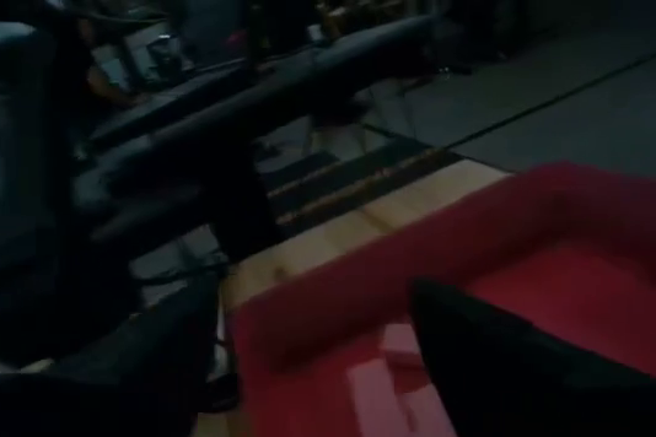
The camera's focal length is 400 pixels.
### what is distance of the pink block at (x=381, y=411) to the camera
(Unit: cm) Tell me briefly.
About 21.8 cm from the camera.

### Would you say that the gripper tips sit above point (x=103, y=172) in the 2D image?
No.

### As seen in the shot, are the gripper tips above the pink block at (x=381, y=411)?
Yes.

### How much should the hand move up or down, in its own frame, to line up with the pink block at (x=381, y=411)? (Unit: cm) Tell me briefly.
Go 11.8 cm down.

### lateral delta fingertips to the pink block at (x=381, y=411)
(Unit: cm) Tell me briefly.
4.5 cm to the right, approximately.

